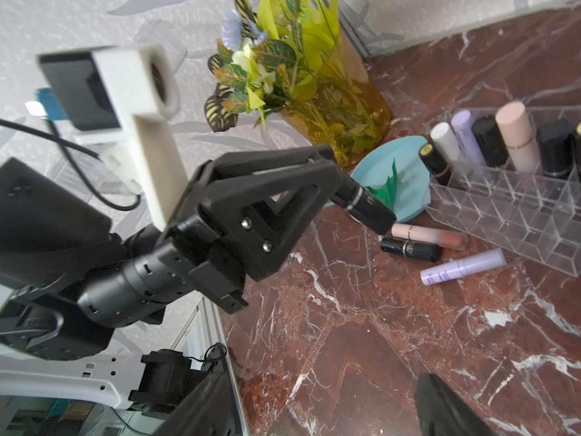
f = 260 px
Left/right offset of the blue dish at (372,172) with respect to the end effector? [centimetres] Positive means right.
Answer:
8.6
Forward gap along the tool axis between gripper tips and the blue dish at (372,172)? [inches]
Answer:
15.4
